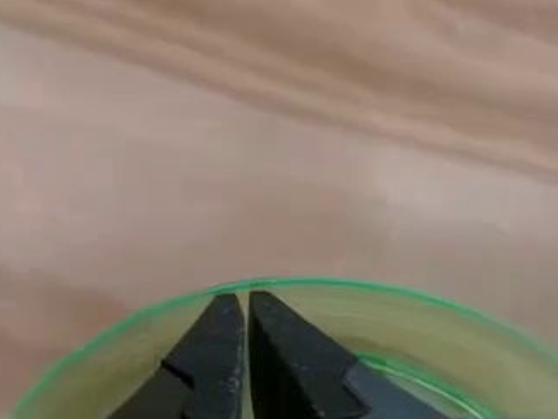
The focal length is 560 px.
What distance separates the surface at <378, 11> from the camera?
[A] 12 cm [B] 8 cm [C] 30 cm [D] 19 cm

[A] 12 cm

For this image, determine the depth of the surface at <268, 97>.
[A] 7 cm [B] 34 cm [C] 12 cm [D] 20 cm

[C] 12 cm

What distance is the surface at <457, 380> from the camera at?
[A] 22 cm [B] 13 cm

[B] 13 cm

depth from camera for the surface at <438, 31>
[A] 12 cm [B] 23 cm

[A] 12 cm

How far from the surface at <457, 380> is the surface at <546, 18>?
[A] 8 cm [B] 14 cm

[A] 8 cm

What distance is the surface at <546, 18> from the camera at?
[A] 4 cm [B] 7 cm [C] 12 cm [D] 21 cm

[C] 12 cm

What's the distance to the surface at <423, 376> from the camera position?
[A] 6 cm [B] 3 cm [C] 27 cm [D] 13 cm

[D] 13 cm

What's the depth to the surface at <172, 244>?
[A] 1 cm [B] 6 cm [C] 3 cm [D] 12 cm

[D] 12 cm

